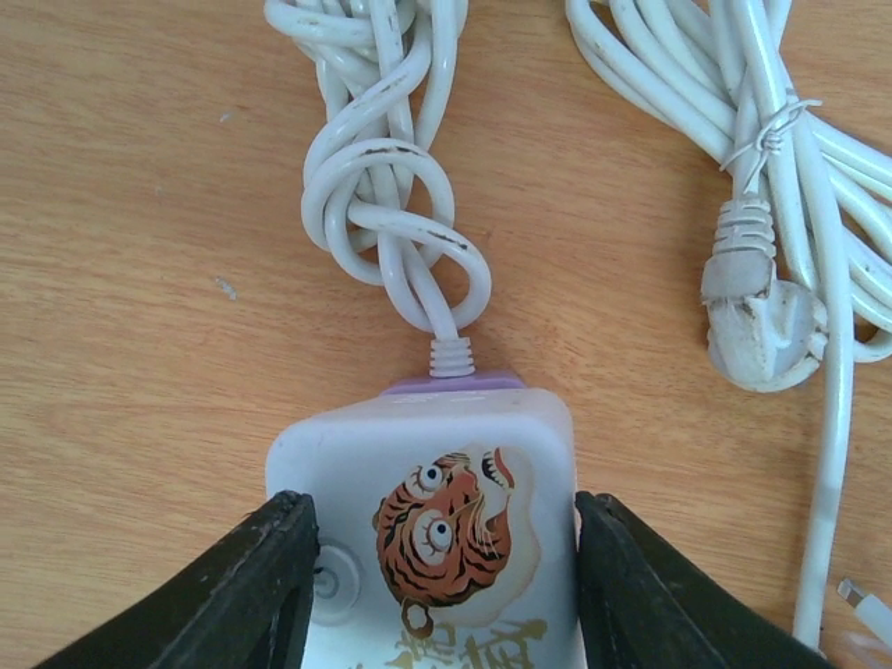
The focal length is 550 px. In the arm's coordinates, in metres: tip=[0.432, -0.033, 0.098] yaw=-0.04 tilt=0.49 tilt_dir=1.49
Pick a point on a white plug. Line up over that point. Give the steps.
White plug: at (767, 319)
Going straight down, the gripper lands at: (445, 523)
Gap right in the picture ≈ 0.092 m
Gap up in the picture ≈ 0.040 m
Picture right, in the arm's axes = (cos(yaw), sin(yaw)) = (cos(-0.04), sin(-0.04)) = (0.999, -0.040)
Picture up, in the arm's axes = (-sin(yaw), cos(yaw)) = (0.040, 0.999)
Move = gap right × picture right + gap up × picture up = 0.092 × (0.999, -0.040) + 0.040 × (0.040, 0.999) = (0.094, 0.036) m
New position = tip + move = (0.432, -0.033) + (0.094, 0.036) = (0.526, 0.003) m
Length of the move = √(0.094² + 0.036²) = 0.101 m
Lined up before the move (within 0.02 m)? 0.101 ≥ 0.02, so no
